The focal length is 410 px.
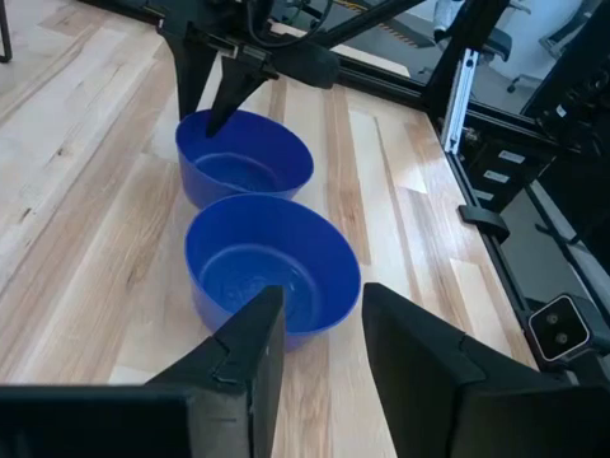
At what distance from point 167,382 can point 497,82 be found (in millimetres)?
4156

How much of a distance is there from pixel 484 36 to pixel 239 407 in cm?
68.0

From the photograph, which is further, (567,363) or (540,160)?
(540,160)

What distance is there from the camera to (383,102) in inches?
25.84

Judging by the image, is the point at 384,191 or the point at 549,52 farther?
the point at 549,52

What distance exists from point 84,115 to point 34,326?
0.23 meters

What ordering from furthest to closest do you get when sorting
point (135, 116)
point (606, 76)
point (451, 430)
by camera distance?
point (606, 76)
point (135, 116)
point (451, 430)

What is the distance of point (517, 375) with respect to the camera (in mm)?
62

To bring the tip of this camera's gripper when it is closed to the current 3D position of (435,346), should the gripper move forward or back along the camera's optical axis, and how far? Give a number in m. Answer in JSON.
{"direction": "back", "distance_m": 0.038}

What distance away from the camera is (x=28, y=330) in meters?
0.23

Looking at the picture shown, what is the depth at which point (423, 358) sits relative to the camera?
0.235 ft

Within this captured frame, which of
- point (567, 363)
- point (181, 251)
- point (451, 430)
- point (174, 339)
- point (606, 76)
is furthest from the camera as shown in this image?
point (606, 76)

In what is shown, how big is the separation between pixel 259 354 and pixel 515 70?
4251 millimetres

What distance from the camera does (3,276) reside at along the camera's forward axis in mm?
248

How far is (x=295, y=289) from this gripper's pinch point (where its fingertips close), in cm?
21.1

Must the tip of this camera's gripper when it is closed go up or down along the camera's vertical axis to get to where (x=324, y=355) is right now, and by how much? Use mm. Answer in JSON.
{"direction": "down", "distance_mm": 69}

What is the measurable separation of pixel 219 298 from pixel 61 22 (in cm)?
44.5

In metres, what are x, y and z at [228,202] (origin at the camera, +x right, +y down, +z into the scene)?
(-0.060, -0.020, 0.317)

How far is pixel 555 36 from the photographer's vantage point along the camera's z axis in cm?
345.2

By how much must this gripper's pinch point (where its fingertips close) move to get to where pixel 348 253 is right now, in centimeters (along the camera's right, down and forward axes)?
(2.6, -0.2, 19.6)

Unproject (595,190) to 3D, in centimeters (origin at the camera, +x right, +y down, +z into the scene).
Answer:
(167.5, -22.4, 242.1)

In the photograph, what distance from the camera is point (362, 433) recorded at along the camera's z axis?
10.12 inches

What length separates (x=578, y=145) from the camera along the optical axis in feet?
2.37

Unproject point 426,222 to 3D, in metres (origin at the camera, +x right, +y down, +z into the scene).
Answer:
(0.131, -0.008, 0.453)

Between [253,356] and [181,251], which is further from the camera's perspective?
[181,251]

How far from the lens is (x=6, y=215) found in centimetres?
28.1

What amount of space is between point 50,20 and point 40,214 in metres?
0.34
